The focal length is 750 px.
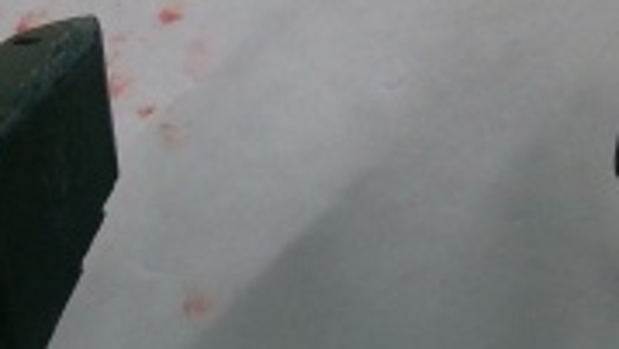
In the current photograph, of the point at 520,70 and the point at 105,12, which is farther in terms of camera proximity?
the point at 105,12

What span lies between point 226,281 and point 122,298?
0.059 ft

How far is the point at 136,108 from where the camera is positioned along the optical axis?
14.1 cm

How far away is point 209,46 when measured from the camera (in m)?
0.142

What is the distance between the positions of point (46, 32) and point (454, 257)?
0.068 metres

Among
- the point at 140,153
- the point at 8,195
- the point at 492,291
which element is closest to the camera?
the point at 8,195

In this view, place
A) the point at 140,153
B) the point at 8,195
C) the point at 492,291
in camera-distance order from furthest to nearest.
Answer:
1. the point at 140,153
2. the point at 492,291
3. the point at 8,195

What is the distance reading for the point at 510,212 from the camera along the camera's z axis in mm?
116

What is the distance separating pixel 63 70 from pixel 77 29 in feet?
0.039

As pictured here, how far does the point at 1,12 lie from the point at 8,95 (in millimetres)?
85

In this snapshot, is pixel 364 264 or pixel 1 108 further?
pixel 364 264

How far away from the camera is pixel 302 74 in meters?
0.135

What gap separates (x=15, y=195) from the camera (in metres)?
0.081

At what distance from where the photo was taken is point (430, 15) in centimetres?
13.3

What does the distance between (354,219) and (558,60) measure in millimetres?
43

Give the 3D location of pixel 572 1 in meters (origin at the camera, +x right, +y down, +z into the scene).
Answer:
(0.046, -0.030, 0.127)

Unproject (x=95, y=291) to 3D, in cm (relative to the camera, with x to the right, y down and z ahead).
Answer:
(-3.6, 1.9, 12.9)

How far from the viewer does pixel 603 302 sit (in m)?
0.108

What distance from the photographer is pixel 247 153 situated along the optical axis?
0.432 feet

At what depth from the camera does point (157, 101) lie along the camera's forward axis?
0.460 feet

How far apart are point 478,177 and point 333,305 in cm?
3.1

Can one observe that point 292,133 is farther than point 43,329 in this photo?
Yes

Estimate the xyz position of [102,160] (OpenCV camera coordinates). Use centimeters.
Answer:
(-2.9, -0.2, 10.6)
